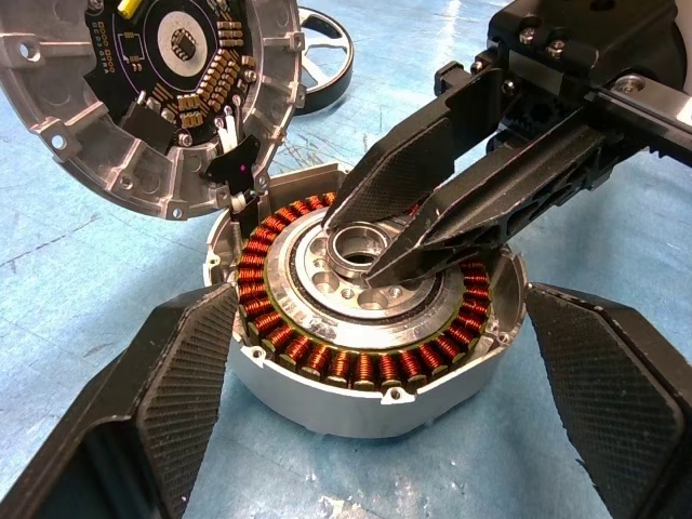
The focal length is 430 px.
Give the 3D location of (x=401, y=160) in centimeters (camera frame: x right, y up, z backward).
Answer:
(1.6, 3.0, -12.8)

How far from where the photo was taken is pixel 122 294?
144 millimetres

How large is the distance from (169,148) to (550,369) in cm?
10.7

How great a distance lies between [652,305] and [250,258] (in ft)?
0.499

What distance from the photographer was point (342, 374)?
10.2cm

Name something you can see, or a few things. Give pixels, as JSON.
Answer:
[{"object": "small metal ring", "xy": [361, 243]}]

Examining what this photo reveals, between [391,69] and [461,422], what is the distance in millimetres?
243

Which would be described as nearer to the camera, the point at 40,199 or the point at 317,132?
the point at 40,199

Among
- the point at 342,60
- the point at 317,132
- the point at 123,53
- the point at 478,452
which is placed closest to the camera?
the point at 123,53

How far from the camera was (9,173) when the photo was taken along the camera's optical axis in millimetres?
180

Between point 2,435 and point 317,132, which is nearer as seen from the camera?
point 2,435

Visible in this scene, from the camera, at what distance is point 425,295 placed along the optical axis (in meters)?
0.118

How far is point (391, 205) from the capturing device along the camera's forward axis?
0.455ft

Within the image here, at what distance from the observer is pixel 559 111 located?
0.118 m

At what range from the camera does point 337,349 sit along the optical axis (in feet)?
0.353

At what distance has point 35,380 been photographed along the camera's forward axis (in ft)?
0.395

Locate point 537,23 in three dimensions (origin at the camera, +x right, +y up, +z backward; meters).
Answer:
(0.051, 0.064, -0.113)

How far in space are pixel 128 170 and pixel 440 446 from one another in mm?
107
